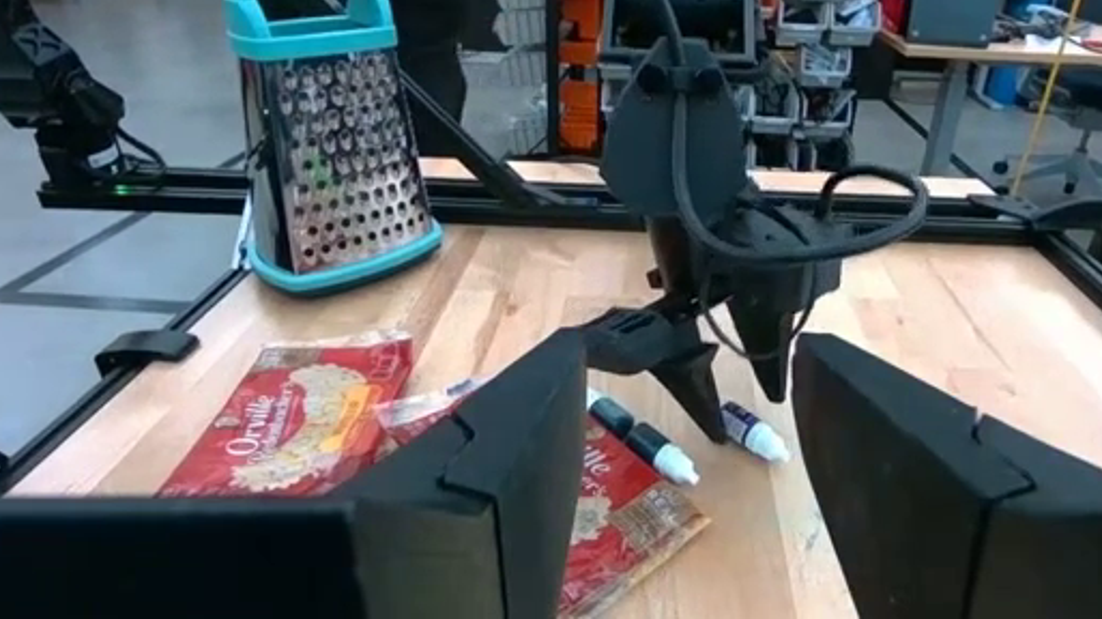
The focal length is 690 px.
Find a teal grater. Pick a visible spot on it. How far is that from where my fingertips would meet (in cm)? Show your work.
Where the fingertips would meet: at (686, 357), depth ≈ 10.9 cm
Teal grater: at (342, 224), depth ≈ 55.6 cm
Forward = object depth - fingertip depth = 55.6 - 10.9 = 44.7 cm
Right of the fingertips ≈ -23.4 cm
Down from the fingertips ≈ -3.0 cm
Total distance = sqrt(forward^2 + right^2 + down^2) = sqrt(44.7^2 + (-23.4)^2 + (-3.0)^2) = 50.5 cm
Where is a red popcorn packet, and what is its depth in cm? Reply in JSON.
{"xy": [295, 437], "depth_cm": 40.1}
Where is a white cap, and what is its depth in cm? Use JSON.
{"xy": [675, 469], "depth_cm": 38.5}
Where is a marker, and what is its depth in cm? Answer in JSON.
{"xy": [752, 435], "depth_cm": 41.7}
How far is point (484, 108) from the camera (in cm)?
356.1
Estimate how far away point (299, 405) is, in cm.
42.7
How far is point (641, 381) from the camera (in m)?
0.48
